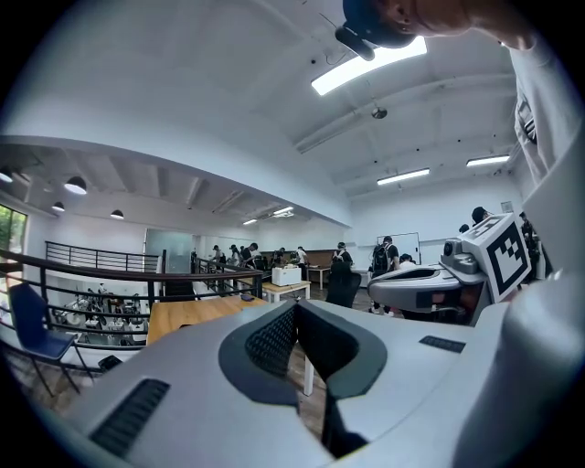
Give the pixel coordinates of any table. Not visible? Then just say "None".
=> <184, 315>
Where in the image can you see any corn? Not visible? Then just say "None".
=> None
